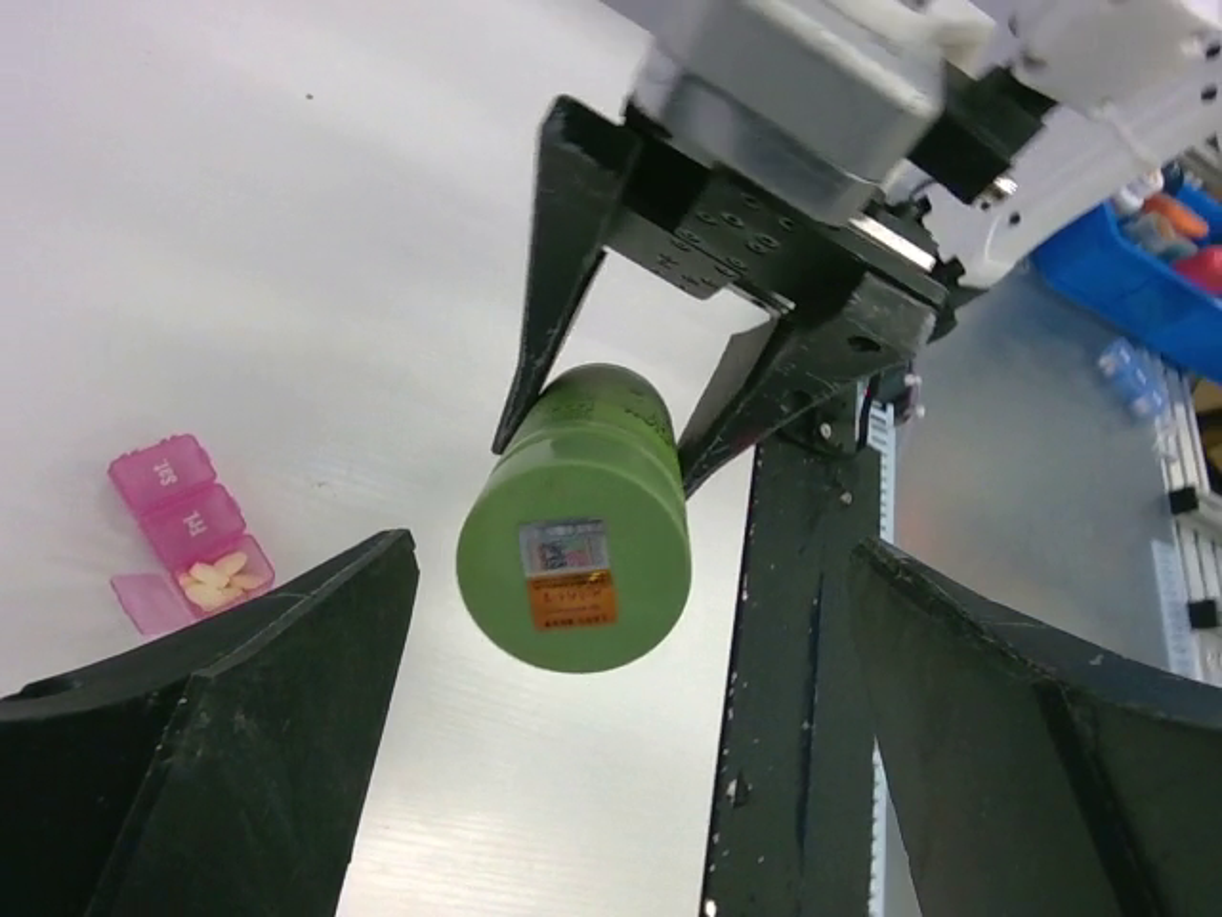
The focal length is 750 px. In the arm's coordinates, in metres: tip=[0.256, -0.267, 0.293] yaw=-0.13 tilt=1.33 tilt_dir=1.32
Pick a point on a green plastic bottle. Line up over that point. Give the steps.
Green plastic bottle: pixel (575, 549)
Going straight down, the gripper lands at: (616, 561)
Gap right in the picture ≈ -0.008 m
Gap up in the picture ≈ 0.003 m
Picture right, in the arm's axes = (cos(yaw), sin(yaw)) = (cos(-0.13), sin(-0.13)) = (0.992, -0.130)
Picture up, in the arm's axes = (-sin(yaw), cos(yaw)) = (0.130, 0.992)
Move = gap right * picture right + gap up * picture up = -0.008 * (0.992, -0.130) + 0.003 * (0.130, 0.992) = (-0.008, 0.004) m
Target = tip + move = (0.256, -0.267) + (-0.008, 0.004) = (0.248, -0.263) m
Length of the move = sqrt((-0.008)^2 + 0.004^2) = 0.009 m
Lined up before moving (within 0.02 m)? 0.009 < 0.02, so yes
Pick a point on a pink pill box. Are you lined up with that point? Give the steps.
Pink pill box: pixel (193, 524)
Going straight down, the gripper lands at: (616, 561)
Gap right in the picture ≈ -0.110 m
Gap up in the picture ≈ 0.071 m
Picture right, in the arm's axes = (cos(yaw), sin(yaw)) = (cos(-0.13), sin(-0.13)) = (0.992, -0.130)
Picture up, in the arm's axes = (-sin(yaw), cos(yaw)) = (0.130, 0.992)
Move = gap right * picture right + gap up * picture up = -0.110 * (0.992, -0.130) + 0.071 * (0.130, 0.992) = (-0.100, 0.085) m
Target = tip + move = (0.256, -0.267) + (-0.100, 0.085) = (0.156, -0.182) m
Length of the move = sqrt((-0.100)^2 + 0.085^2) = 0.131 m
Lined up (within 0.02 m)? 0.131 >= 0.02, so no
